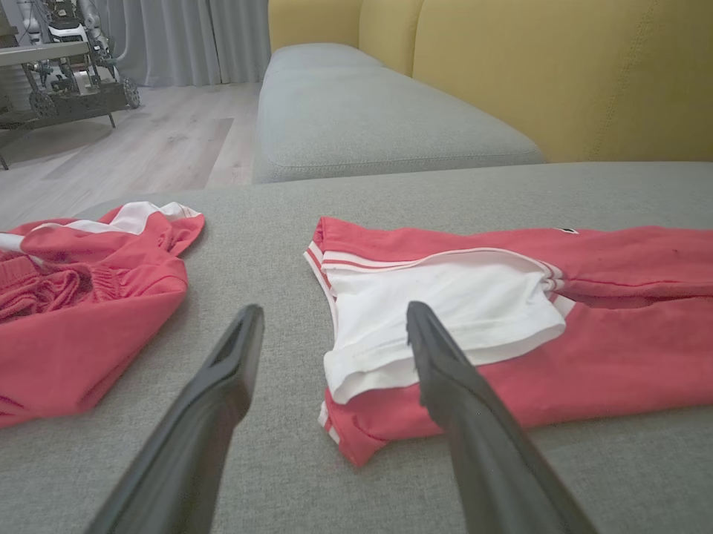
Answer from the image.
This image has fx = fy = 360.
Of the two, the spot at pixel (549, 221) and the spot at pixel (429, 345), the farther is the spot at pixel (549, 221).
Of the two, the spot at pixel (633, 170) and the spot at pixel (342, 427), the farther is the spot at pixel (633, 170).
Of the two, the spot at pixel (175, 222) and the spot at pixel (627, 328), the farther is the spot at pixel (175, 222).
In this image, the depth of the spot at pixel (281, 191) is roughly four hundred twenty-seven millimetres.
